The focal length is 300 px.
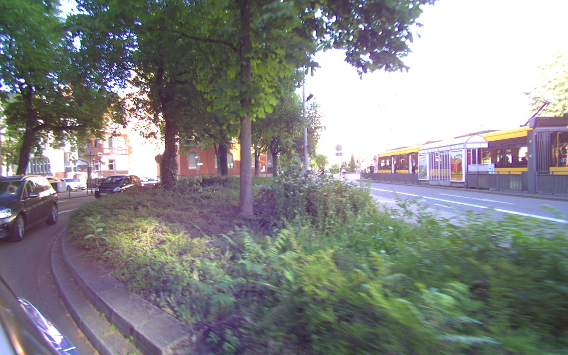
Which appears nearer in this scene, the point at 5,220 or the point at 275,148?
the point at 5,220

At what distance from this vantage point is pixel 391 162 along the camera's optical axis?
3233 cm

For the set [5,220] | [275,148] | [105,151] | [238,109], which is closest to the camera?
[238,109]

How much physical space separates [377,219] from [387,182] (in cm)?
2318

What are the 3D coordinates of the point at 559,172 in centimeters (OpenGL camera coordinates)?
(1287, 16, -1358)

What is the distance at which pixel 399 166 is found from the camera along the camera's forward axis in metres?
30.4

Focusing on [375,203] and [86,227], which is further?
[375,203]

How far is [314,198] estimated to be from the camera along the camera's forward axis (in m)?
6.16

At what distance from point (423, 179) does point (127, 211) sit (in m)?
20.6

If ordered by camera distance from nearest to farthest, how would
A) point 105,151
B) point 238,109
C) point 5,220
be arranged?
point 238,109
point 5,220
point 105,151

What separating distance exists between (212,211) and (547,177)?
13293 mm

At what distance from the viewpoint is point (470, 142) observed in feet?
55.1

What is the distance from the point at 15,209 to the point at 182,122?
22.4 feet

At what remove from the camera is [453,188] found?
680 inches

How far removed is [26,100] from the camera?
747 inches

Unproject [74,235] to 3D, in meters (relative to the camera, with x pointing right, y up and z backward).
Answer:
(-4.28, -1.20, -6.15)

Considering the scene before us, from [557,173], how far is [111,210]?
15.3 m

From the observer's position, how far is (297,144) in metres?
31.4

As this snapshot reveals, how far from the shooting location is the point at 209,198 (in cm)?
792

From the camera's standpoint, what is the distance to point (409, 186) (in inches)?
829

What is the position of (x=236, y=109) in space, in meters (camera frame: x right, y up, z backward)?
(-0.83, 1.26, -5.68)

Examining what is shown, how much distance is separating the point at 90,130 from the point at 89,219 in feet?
66.2
